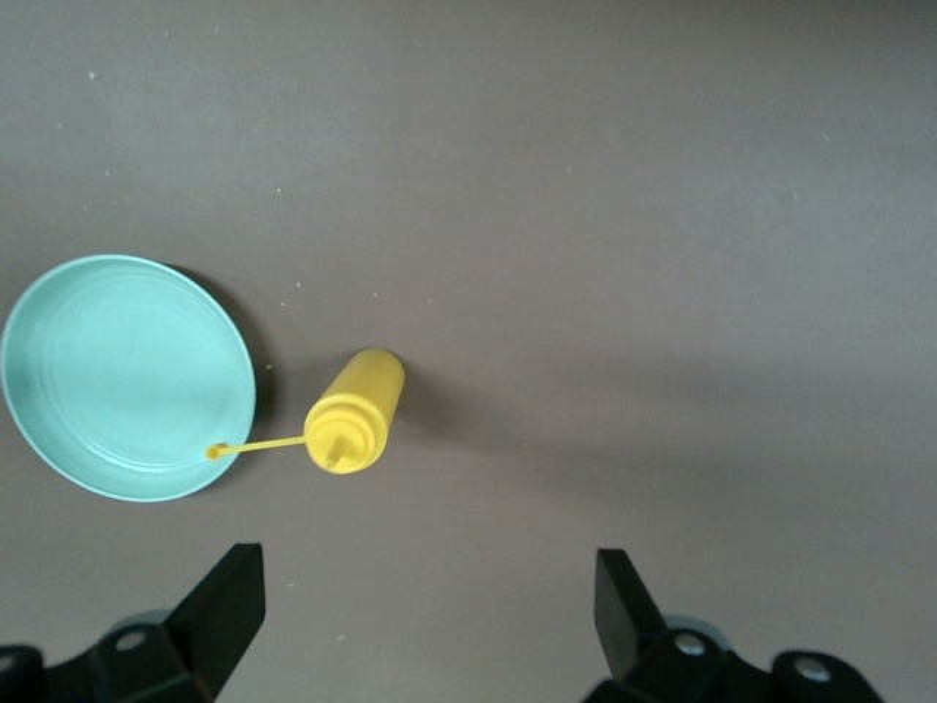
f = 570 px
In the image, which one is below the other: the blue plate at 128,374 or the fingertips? The fingertips appear below the blue plate at 128,374 in the image.
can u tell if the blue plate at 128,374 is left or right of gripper Going by the photo, left.
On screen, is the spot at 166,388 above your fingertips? Yes.
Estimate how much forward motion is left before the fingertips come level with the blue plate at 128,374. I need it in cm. 30.0cm along the approach axis.
